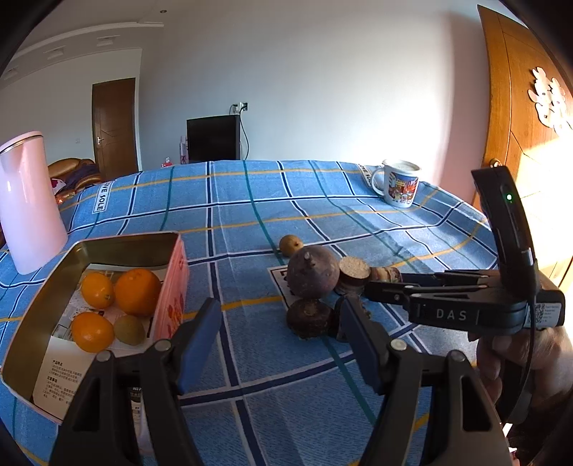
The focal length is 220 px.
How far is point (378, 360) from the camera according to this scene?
0.216ft

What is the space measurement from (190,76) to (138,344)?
265.1 cm

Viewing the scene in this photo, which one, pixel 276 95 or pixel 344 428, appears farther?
pixel 276 95

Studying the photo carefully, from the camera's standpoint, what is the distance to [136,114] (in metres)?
2.919

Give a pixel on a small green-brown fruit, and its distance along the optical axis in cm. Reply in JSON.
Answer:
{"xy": [130, 329], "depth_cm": 13.0}

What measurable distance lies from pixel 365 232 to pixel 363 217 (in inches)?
1.94

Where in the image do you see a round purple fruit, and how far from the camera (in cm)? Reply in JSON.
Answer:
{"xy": [313, 272], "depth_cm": 17.8}

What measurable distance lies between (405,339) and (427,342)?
25 millimetres

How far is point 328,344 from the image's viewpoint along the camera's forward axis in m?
0.158

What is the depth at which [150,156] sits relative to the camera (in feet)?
9.922

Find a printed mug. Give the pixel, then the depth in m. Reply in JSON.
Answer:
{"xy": [399, 182], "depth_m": 0.415}

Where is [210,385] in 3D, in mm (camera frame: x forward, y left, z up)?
(121, 48, -94)

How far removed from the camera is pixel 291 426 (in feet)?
0.330

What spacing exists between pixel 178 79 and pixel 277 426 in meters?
3.001

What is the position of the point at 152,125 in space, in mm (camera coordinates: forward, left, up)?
(2644, 2011, 1886)

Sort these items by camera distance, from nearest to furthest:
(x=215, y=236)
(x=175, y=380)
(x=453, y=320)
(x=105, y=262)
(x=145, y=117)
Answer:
(x=175, y=380) < (x=453, y=320) < (x=105, y=262) < (x=215, y=236) < (x=145, y=117)

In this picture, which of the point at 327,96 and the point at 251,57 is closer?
the point at 327,96

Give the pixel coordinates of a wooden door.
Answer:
(516, 118)

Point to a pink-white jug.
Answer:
[25,201]

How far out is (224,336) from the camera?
0.158 meters

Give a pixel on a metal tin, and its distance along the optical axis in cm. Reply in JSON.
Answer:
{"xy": [172, 287], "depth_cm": 15.3}

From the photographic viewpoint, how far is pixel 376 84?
2.880 feet

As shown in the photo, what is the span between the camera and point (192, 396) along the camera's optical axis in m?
0.111
